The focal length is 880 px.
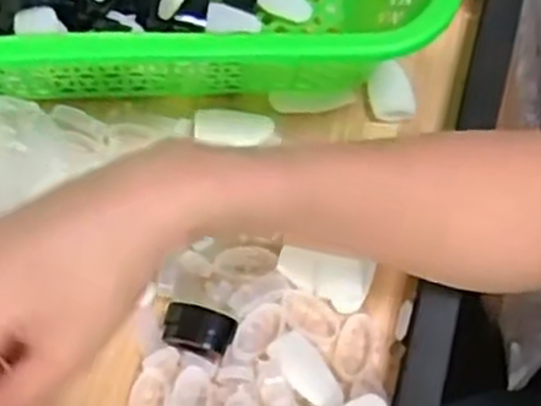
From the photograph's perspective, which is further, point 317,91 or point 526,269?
point 317,91

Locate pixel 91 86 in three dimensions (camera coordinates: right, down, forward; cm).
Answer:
(-9.6, -6.3, 47.1)

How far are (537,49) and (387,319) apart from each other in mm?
252

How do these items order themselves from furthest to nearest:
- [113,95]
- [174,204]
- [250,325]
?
1. [113,95]
2. [250,325]
3. [174,204]

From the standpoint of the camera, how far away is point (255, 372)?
411 millimetres

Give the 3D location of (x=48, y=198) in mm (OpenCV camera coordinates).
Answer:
(-84, -2, 329)

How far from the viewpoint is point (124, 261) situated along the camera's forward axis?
1.027ft

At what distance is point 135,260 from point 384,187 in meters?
0.110

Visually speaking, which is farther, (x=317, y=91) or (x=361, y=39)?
(x=317, y=91)

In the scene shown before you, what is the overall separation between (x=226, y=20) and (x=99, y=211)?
0.761 ft

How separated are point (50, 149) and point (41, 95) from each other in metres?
0.031

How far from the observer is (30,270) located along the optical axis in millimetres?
303

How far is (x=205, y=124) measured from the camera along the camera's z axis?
47.7cm

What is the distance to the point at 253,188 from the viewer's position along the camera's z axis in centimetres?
33.3

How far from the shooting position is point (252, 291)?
1.387ft

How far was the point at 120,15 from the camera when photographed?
0.498 metres

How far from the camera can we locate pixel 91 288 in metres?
0.310

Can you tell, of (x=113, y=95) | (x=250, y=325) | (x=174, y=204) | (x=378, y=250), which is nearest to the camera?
(x=174, y=204)

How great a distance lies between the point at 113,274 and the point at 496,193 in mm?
169

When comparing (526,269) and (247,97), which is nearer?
(526,269)

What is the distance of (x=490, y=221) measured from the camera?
38.3cm

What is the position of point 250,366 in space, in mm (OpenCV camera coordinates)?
(-9, 77, 413)

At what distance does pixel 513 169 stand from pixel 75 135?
0.224 metres
